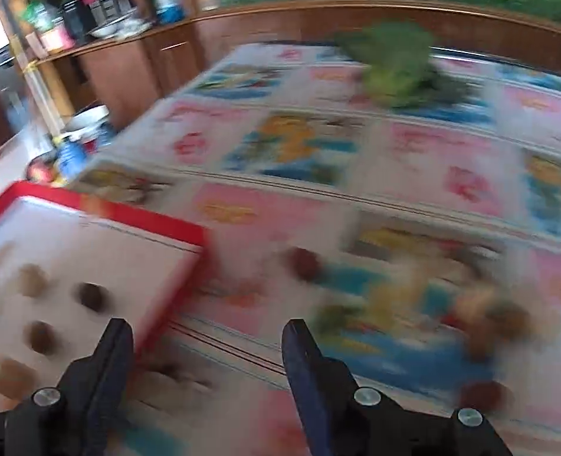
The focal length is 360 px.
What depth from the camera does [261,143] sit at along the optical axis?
1.197 ft

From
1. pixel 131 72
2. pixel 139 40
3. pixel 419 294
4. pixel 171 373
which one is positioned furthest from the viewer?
pixel 131 72

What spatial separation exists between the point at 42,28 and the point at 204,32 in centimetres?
92.6

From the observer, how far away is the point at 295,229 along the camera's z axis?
26.8 centimetres

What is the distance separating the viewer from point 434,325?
197 millimetres

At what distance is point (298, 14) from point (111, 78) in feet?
2.905

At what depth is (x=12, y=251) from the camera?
0.895 ft

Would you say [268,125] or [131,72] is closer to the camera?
[268,125]

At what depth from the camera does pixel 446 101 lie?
0.389 m

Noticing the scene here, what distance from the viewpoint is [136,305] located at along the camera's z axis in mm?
226

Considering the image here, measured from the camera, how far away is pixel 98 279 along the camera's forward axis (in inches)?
9.63

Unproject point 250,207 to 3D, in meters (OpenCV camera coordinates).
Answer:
(-0.024, -0.016, 0.293)

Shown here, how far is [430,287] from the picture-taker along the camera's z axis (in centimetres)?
21.6

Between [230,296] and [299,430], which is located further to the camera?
[230,296]

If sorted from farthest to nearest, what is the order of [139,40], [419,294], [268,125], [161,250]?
1. [139,40]
2. [268,125]
3. [161,250]
4. [419,294]

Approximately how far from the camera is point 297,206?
0.288 meters

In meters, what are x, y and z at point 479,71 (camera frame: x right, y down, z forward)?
(0.295, -0.217, 0.429)

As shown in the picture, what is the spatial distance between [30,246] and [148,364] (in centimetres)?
18.0

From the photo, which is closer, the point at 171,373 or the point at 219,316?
the point at 171,373

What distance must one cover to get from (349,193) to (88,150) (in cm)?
164.4

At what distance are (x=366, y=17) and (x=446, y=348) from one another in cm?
116.3

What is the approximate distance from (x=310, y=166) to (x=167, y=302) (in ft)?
0.601

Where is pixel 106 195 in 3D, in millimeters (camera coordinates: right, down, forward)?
(-171, -33, 330)
